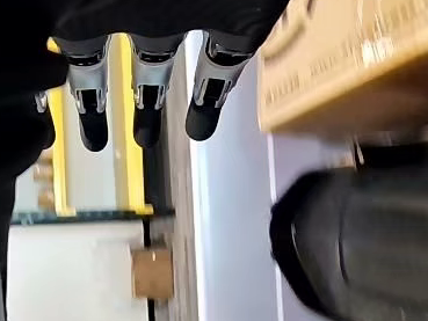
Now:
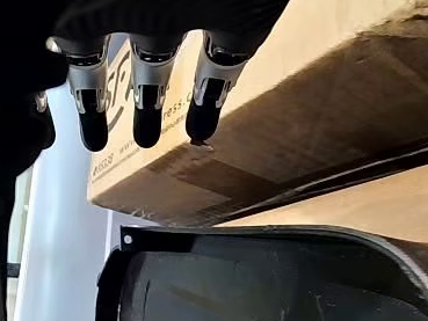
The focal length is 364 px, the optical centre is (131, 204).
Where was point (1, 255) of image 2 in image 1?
on the gripper
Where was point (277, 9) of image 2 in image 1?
on the gripper
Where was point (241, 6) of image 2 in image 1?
on the gripper
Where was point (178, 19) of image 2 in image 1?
on the gripper
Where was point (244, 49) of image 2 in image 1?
on the gripper
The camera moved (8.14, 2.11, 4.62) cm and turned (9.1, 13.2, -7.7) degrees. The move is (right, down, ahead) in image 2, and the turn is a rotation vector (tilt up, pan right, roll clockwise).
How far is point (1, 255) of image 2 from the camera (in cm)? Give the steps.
In image 1: it moves with the camera, so can't triangulate
Estimated depth ≈ 7.1 cm
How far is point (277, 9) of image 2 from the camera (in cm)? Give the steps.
In image 1: it moves with the camera, so can't triangulate
Estimated depth ≈ 7.7 cm
